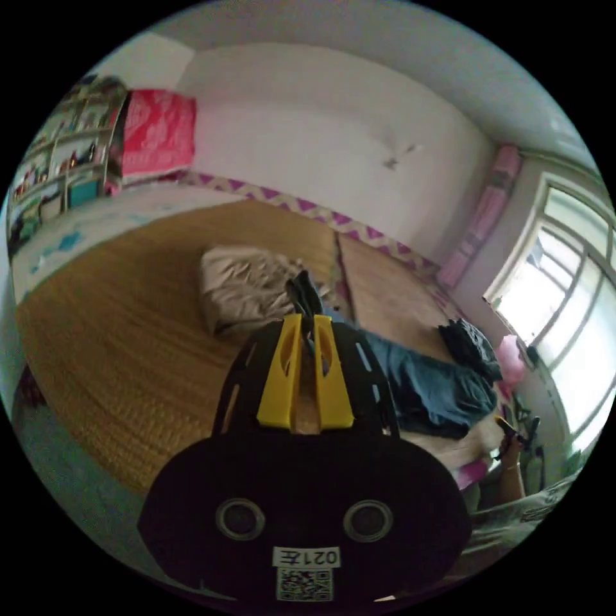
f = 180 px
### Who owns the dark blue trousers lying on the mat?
The photo can't tell us who owns them.

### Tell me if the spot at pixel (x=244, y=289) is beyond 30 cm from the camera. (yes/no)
Yes

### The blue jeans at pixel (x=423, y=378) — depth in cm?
Around 58.7 cm

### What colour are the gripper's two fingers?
The gripper's two fingers are yellow.

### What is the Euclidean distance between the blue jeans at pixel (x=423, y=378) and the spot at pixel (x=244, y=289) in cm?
Around 71.1 cm

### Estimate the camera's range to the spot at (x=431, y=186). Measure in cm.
Around 154.4 cm

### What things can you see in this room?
I can see a woven mat, some clothes, a window, a pink curtain, shelves holding small items, a red cloth near the wall and a gripper with a QR code label.

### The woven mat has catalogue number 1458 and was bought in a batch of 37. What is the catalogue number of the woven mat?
It is 1458.

